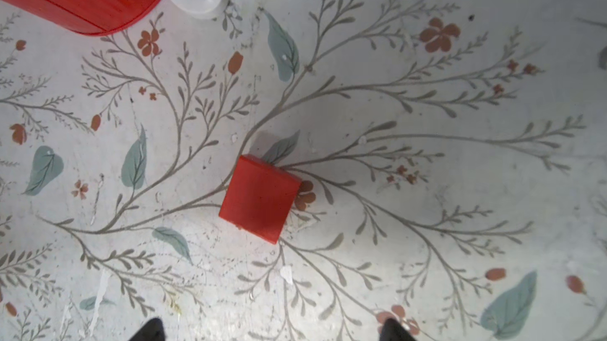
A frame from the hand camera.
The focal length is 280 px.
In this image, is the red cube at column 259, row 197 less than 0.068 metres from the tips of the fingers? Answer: Yes.
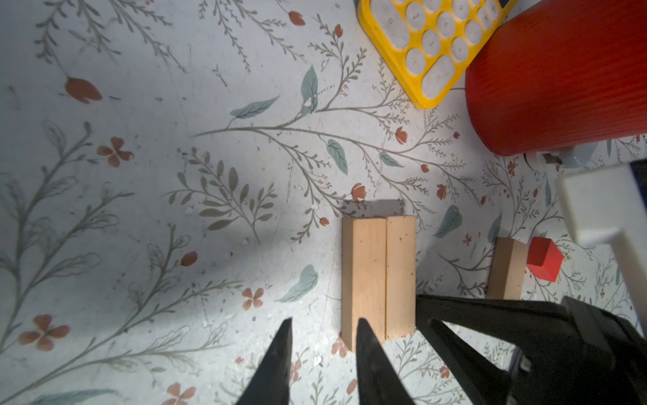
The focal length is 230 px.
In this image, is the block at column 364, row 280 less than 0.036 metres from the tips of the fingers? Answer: No.
